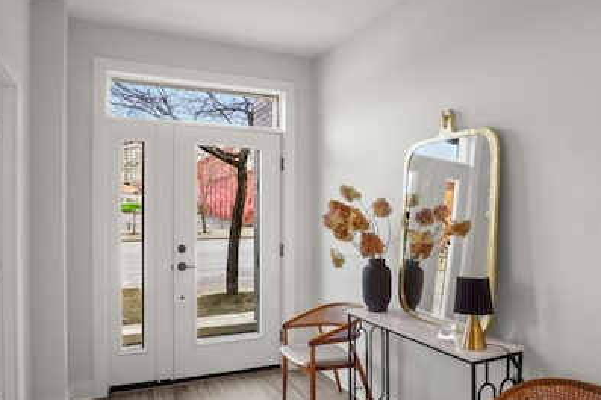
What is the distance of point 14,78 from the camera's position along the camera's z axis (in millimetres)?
2643

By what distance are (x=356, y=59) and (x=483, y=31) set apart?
1337 mm

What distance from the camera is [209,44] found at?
13.2ft

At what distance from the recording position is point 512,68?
224 centimetres

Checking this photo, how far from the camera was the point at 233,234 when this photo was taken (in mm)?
4102

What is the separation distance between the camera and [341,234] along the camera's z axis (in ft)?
9.53

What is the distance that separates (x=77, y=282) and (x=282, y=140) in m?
1.95

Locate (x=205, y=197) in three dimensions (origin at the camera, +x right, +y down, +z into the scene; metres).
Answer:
(-0.77, -0.02, 4.03)

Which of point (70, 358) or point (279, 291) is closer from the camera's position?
point (70, 358)

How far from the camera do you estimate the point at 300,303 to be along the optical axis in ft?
13.9

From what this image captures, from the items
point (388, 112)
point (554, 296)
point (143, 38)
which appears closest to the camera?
point (554, 296)

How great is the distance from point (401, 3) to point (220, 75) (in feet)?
5.30

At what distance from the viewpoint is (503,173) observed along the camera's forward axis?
2283mm

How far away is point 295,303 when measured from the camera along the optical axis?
4.22 metres

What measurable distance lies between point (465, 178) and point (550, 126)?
0.51 metres

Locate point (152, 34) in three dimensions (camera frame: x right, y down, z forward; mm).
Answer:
(-1139, -1281, 3843)

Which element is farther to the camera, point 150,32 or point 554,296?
point 150,32

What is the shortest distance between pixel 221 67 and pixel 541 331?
10.2ft

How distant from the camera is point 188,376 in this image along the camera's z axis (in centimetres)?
391

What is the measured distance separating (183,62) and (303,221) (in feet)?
5.37

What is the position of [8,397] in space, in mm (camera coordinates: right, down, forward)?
(-1530, 1040, 2637)

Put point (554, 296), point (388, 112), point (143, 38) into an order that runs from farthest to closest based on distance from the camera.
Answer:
point (143, 38)
point (388, 112)
point (554, 296)

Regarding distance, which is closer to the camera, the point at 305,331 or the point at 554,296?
the point at 554,296
